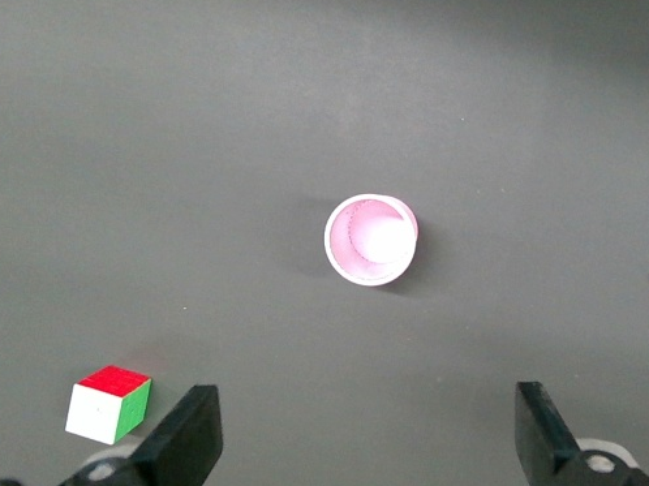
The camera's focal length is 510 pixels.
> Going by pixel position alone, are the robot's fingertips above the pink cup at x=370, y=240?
no
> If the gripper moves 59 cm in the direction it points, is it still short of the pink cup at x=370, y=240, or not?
no
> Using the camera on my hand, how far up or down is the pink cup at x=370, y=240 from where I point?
1.0 cm up
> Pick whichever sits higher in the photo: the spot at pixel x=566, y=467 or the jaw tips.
the jaw tips
